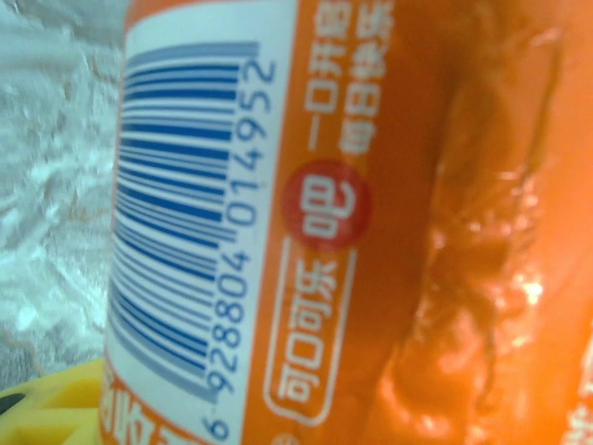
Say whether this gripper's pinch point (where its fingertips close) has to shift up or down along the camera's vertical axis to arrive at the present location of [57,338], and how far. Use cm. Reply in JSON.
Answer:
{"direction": "down", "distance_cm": 3.9}

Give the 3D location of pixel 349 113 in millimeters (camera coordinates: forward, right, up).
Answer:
(51, 7, 15)

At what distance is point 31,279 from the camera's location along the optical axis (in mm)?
240

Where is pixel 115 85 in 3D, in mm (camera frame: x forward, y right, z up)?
(309, -159, 118)

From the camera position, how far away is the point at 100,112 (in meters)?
0.30

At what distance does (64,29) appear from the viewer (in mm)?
319

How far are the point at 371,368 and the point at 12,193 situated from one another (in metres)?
0.30

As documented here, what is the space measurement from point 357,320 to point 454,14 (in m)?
0.04

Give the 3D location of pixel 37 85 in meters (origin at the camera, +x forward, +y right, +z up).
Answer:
(0.293, -0.215, 0.112)

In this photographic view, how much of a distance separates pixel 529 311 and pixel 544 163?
0.82 inches

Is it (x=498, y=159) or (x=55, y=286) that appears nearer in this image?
(x=498, y=159)

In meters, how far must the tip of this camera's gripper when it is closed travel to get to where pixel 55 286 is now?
0.22

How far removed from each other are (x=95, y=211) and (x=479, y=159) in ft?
0.91

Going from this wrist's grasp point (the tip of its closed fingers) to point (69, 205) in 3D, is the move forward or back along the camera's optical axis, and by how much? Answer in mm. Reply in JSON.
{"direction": "forward", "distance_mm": 170}

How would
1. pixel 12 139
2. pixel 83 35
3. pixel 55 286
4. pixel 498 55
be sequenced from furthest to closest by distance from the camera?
pixel 83 35 → pixel 12 139 → pixel 55 286 → pixel 498 55

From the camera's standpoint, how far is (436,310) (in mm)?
51

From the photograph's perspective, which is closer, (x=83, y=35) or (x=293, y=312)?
(x=293, y=312)

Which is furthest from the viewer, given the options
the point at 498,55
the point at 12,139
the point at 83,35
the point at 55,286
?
the point at 83,35

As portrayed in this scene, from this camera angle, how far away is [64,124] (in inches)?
11.24

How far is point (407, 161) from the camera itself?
51mm

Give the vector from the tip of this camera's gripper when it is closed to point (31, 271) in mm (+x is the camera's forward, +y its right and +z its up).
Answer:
(149, -182, 3)

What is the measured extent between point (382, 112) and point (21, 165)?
30.8 cm

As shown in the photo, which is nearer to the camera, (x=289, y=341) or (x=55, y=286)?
(x=289, y=341)

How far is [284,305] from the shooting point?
53 millimetres

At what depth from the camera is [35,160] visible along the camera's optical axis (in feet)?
0.88

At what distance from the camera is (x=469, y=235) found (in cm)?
5.1

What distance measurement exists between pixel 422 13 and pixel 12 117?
0.34 metres
